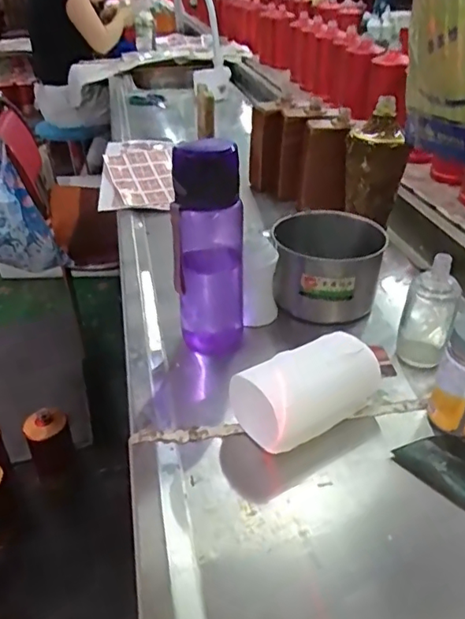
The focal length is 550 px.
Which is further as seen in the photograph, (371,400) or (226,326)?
(226,326)

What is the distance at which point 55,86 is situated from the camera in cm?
213.2

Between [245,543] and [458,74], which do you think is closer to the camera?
[458,74]

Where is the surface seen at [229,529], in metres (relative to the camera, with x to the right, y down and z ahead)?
(-0.002, 0.173, 0.433)

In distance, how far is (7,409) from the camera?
1487 millimetres

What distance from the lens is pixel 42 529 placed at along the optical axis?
111.3 cm

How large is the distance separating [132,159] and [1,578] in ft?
2.707

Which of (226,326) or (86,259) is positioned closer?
(226,326)

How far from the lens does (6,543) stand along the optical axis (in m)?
1.080

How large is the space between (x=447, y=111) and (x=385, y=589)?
0.410m

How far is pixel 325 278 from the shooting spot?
62.9 cm

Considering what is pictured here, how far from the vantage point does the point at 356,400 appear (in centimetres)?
52.2

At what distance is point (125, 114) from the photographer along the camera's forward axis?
1.720 m

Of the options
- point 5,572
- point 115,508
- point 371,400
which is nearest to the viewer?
point 371,400

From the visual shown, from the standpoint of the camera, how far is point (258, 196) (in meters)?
1.063

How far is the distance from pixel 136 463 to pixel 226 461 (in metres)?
0.083

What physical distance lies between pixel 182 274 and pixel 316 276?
0.158 meters

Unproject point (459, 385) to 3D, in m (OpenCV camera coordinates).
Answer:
(0.200, 0.066, 0.485)

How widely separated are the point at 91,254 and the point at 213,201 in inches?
35.23

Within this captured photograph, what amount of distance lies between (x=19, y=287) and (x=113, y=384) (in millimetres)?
635

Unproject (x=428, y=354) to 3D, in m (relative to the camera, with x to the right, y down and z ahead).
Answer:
(0.220, 0.050, 0.620)

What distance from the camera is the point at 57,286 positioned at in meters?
2.023

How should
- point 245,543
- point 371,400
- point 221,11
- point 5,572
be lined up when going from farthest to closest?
1. point 221,11
2. point 5,572
3. point 371,400
4. point 245,543
